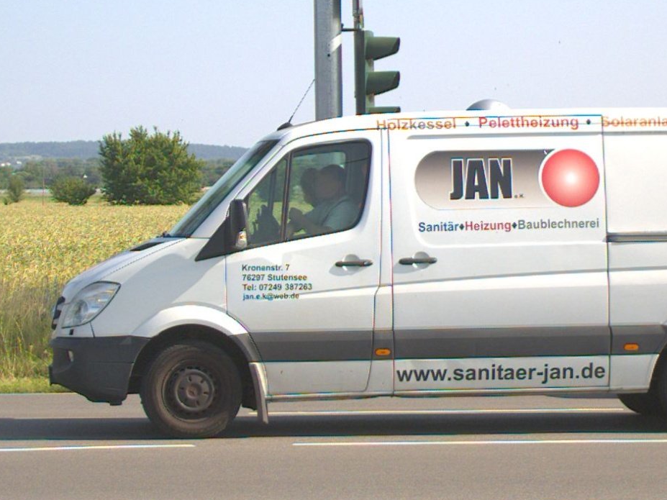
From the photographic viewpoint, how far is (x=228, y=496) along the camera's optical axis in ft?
44.1

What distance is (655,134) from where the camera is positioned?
17.4m

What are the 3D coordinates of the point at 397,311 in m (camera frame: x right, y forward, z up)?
(0.45, 17.15, -0.42)

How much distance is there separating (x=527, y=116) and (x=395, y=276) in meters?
1.46

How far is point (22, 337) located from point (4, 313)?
49 centimetres

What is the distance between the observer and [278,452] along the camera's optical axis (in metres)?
16.1

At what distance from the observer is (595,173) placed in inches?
681

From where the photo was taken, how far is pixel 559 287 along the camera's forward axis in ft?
56.5

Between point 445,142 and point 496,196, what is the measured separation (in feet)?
1.70

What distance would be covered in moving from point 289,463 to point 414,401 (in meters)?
2.13

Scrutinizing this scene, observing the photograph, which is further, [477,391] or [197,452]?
[477,391]

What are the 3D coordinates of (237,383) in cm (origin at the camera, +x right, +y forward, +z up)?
(-67, 1703, -92)

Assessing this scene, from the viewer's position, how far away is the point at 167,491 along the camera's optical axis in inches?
539

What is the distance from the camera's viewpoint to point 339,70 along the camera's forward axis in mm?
24509

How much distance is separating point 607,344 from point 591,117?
1585 millimetres

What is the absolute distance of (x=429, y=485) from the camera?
45.8ft

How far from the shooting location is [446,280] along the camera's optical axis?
56.4 ft

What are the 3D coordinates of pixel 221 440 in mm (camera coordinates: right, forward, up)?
(-774, 17001, -1307)

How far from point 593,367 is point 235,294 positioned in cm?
255

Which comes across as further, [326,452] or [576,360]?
[576,360]

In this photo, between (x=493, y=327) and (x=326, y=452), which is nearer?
(x=326, y=452)
